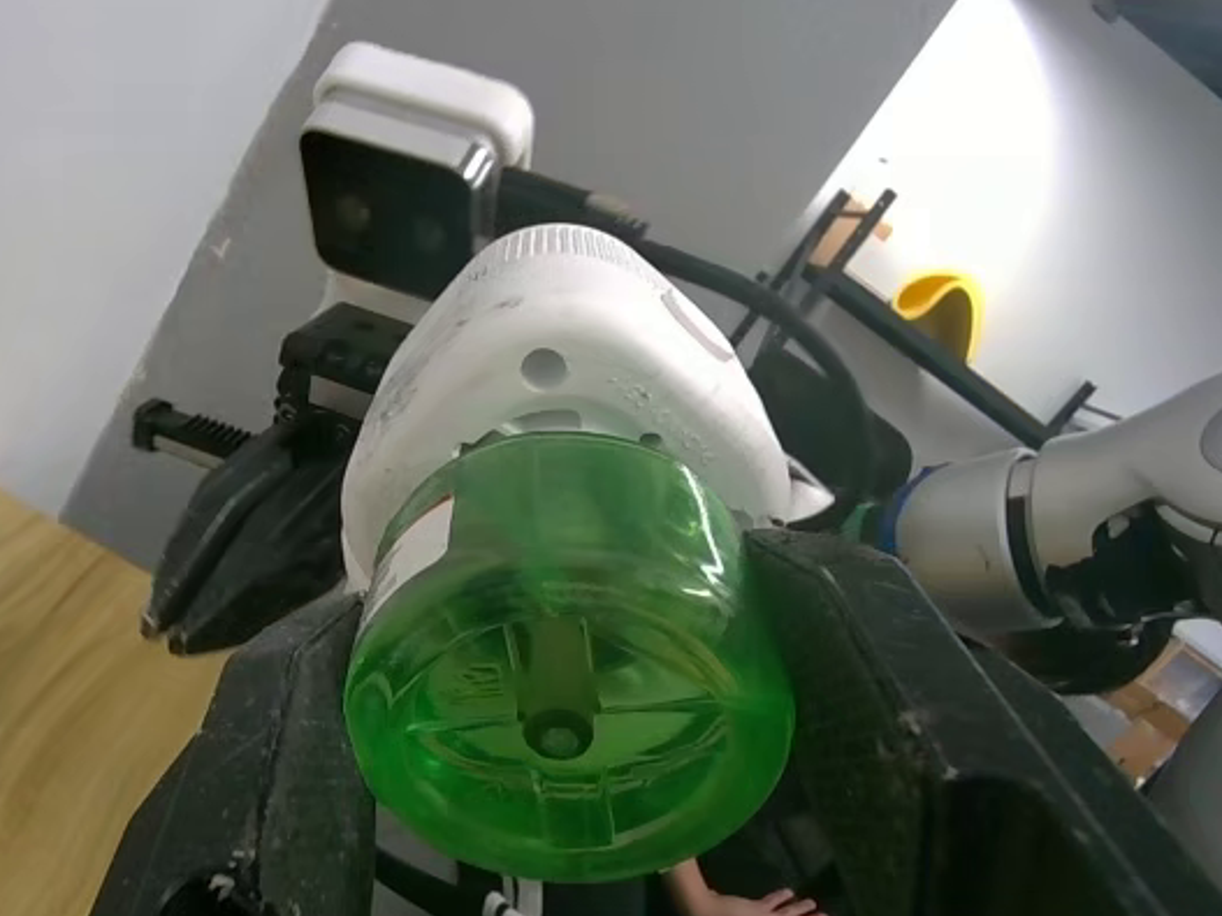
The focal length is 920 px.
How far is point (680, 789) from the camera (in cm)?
9.2
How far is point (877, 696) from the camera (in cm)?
6.6
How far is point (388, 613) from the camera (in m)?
0.084
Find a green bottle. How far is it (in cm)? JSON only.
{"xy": [569, 706], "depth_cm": 8.3}
